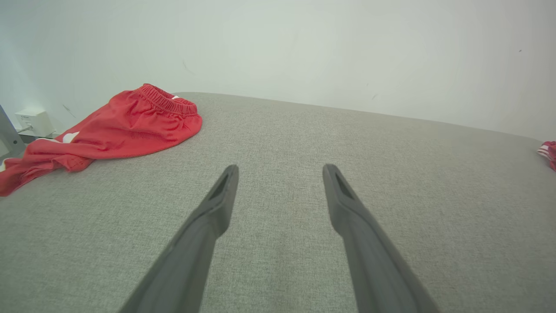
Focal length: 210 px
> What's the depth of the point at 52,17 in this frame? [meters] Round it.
About 0.55 metres
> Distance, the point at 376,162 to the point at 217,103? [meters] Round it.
About 0.32 metres
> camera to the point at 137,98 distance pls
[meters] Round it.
About 0.28 metres
